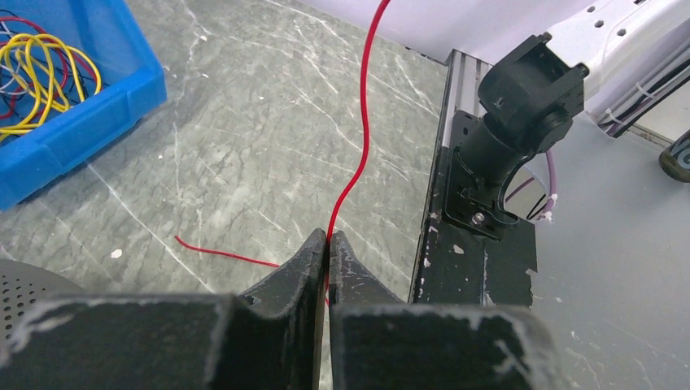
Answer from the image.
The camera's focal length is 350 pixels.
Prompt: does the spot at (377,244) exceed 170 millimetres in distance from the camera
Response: yes

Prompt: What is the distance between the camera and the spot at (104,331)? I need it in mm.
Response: 32 millimetres

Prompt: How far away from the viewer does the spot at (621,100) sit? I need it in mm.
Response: 581 millimetres

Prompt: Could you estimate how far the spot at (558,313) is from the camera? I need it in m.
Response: 0.335 metres

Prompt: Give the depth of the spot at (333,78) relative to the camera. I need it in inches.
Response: 18.2 inches

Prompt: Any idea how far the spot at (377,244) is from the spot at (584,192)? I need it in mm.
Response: 331 millimetres

